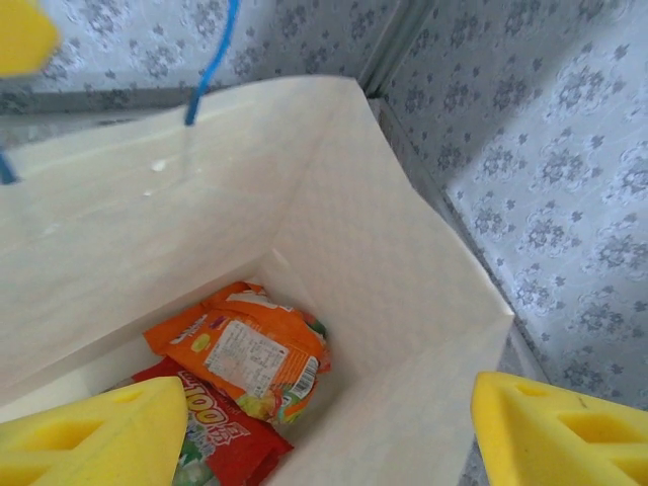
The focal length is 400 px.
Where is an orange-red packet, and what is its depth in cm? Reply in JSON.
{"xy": [259, 349], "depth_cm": 34.8}
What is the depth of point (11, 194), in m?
0.14
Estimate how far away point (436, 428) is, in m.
0.17
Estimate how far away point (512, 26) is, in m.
0.48
